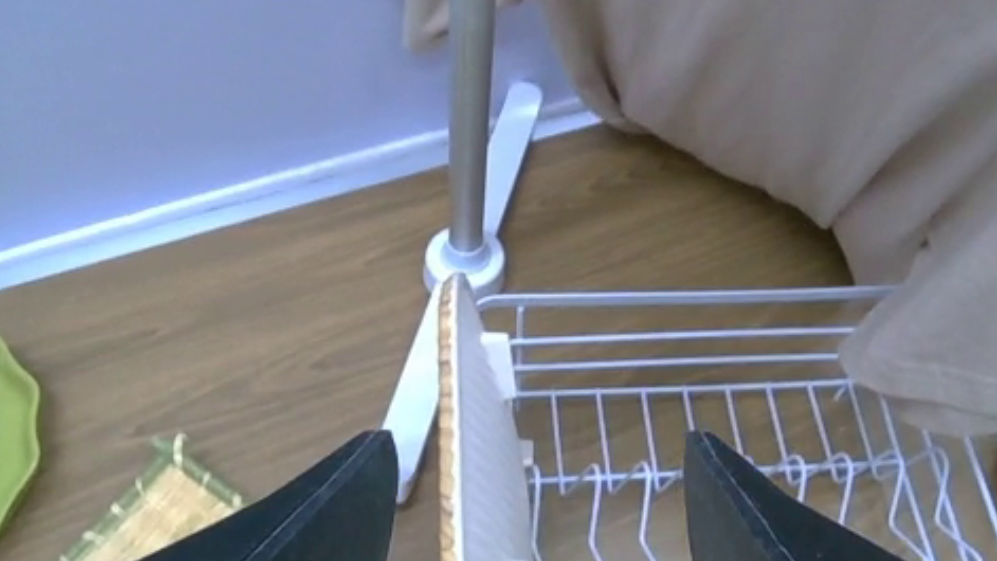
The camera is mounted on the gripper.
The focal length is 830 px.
Query: Going 400 mm along the direction the fingers point: short of the tan garment at (936, 34) still? Return a boolean.
Result: False
Query: From the wrist camera, does the tan garment at (936, 34) show up left or right of the gripper?
Result: right
